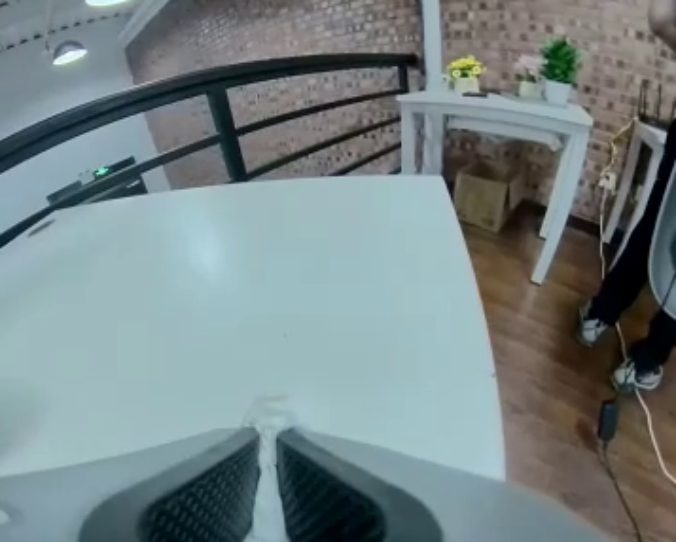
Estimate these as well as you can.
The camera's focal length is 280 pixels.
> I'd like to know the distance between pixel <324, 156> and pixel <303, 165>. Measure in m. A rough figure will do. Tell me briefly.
distance from pixel <324, 156> to pixel <303, 165> is roughly 0.3 metres
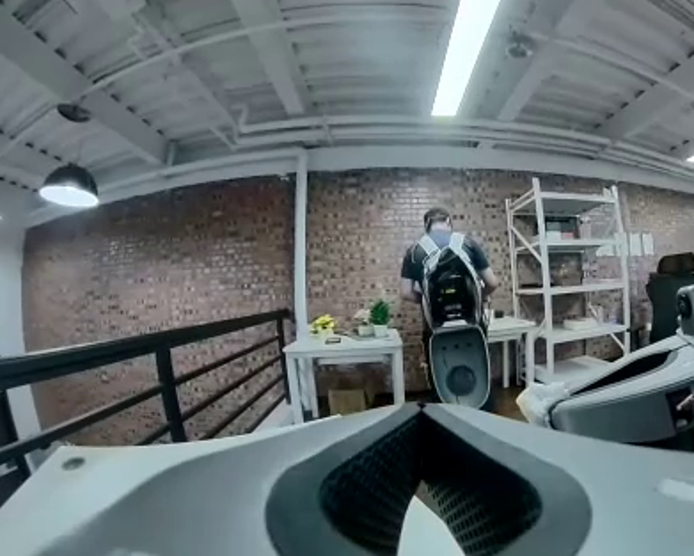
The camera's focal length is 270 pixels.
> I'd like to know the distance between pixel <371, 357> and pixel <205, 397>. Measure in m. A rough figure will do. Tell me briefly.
distance from pixel <371, 357> to pixel <205, 397> is roughly 2.1 metres
